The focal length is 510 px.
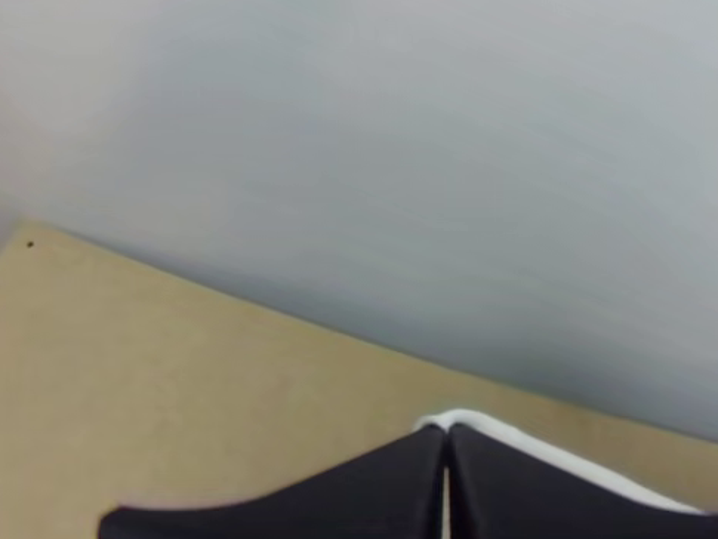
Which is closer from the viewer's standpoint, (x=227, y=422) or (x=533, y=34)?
(x=533, y=34)

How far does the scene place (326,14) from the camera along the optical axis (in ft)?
0.951

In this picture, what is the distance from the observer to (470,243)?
1.314 ft

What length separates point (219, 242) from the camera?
0.436 meters

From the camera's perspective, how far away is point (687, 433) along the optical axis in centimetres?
55.3

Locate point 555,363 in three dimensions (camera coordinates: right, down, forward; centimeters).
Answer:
(19.8, 9.5, 48.5)

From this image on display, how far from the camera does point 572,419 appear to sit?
1.535 feet

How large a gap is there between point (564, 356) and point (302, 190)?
11.90 inches

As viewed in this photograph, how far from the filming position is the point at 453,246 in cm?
40.6

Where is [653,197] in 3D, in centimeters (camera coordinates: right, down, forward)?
(22.0, -5.8, 33.9)

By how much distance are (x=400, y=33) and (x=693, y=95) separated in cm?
19.8

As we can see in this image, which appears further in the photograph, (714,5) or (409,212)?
(409,212)

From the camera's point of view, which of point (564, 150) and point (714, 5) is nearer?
point (714, 5)

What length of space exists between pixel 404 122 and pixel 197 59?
152 millimetres

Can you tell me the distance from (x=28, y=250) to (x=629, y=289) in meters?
0.560

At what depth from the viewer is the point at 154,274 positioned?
445 mm

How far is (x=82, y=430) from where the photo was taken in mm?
337

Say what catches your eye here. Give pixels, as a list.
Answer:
- white cloth (569, 461)
